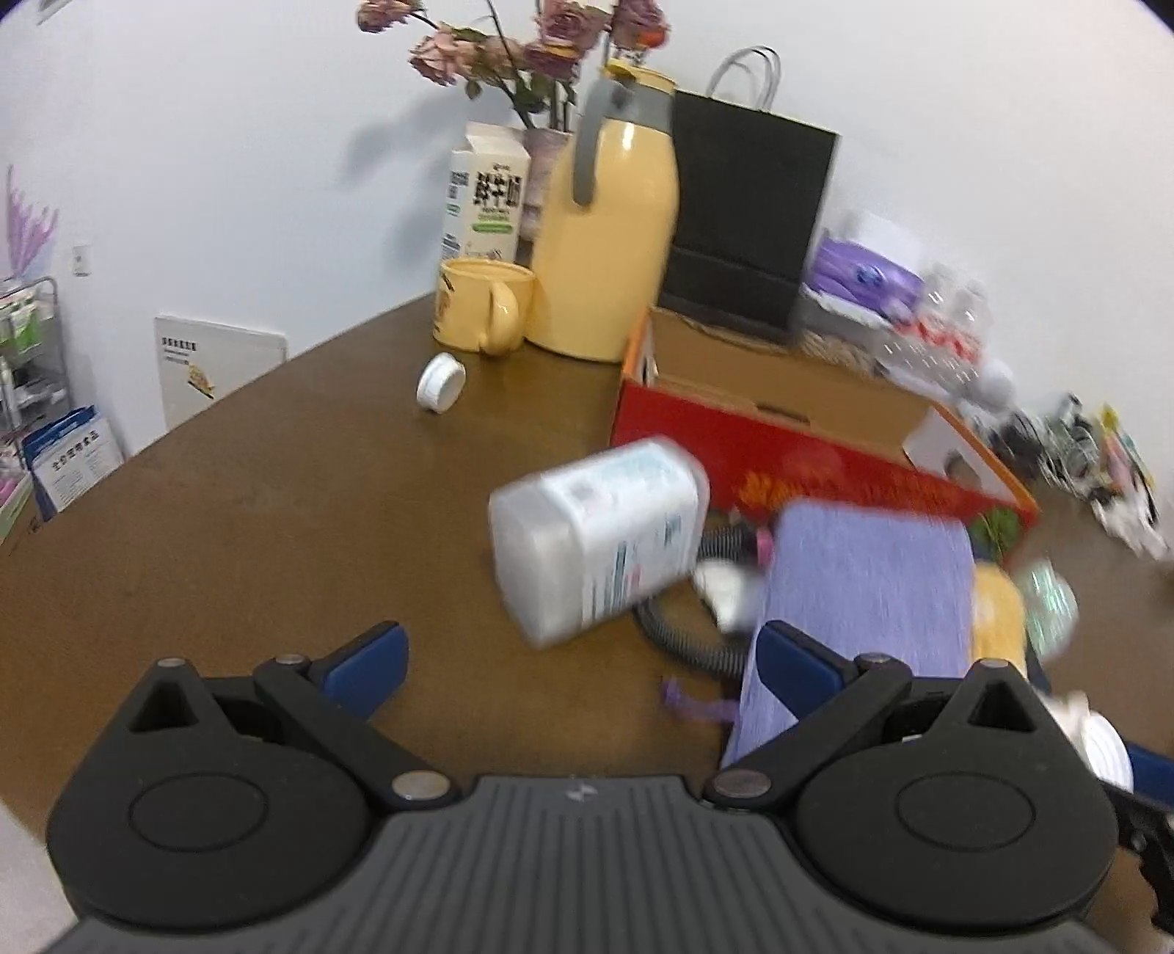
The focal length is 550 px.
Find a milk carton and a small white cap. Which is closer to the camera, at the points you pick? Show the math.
Milk carton: pixel (489, 195), depth: about 55.6 cm
Small white cap: pixel (441, 382), depth: about 37.0 cm
Depths: 37.0 < 55.6
Answer: small white cap
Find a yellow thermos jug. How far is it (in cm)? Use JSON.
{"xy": [610, 243], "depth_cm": 49.1}
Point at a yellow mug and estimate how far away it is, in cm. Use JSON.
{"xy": [481, 305], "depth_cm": 48.6}
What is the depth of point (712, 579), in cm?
27.2
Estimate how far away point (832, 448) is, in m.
0.307
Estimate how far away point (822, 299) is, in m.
0.579
